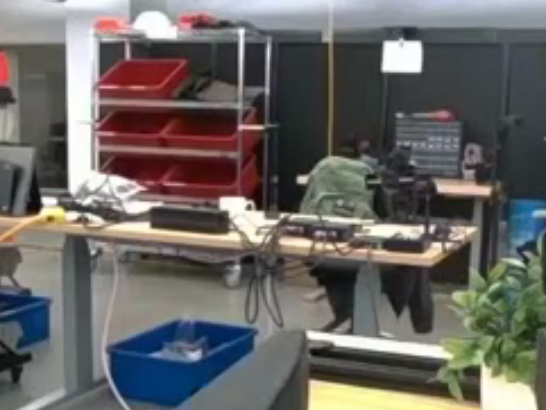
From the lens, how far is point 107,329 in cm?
371.6

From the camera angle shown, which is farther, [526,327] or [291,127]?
[291,127]

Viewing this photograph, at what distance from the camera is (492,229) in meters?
3.918

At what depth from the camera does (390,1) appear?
517.2 centimetres

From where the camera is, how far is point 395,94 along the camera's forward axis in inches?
194.89

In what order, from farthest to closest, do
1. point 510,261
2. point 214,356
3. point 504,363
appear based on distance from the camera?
point 214,356 → point 510,261 → point 504,363

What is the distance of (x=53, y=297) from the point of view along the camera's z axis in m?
3.901

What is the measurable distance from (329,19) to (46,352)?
9.886 feet

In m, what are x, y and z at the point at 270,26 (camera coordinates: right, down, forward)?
(0.003, -1.299, 5.449)

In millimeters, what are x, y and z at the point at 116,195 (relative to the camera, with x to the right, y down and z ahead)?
(-591, -31, 2925)

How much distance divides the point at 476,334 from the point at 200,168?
4.660 m

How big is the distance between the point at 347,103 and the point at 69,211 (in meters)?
2.782

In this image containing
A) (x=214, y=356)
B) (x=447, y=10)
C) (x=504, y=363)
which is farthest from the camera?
(x=447, y=10)

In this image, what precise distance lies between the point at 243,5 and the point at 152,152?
4.184 ft

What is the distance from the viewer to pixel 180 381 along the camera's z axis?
9.686 feet

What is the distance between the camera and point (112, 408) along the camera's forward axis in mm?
3025

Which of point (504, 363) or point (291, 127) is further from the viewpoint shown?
point (291, 127)

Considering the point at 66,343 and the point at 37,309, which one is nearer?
the point at 66,343

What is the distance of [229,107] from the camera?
5.196m

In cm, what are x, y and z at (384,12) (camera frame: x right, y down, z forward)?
(79.4, -135.2, 517.3)

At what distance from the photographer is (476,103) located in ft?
15.505

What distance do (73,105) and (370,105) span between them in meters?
2.262

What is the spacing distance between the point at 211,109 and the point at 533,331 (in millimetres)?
4779
